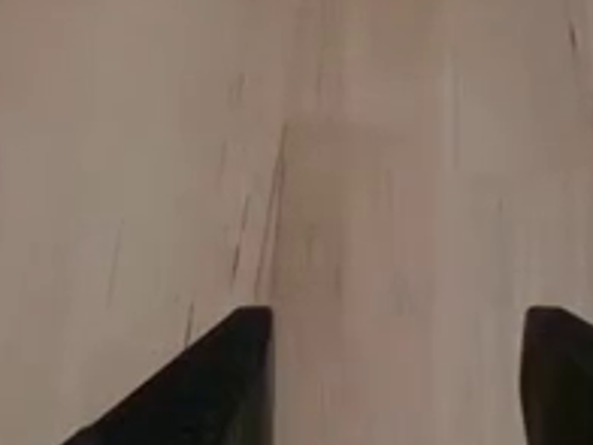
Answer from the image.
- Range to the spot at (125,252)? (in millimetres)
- Maybe 272 mm.
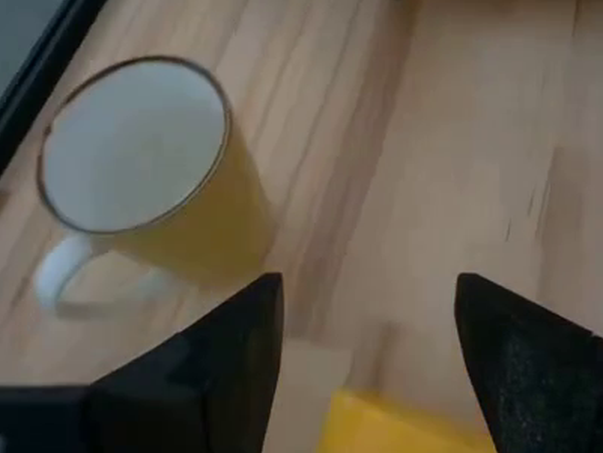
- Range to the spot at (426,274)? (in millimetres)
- Maybe 292 mm.
